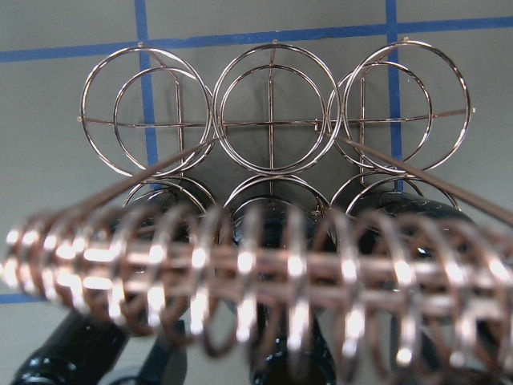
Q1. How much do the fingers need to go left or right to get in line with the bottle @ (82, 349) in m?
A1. left: 0.072 m

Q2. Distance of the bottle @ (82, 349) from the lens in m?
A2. 0.128 m

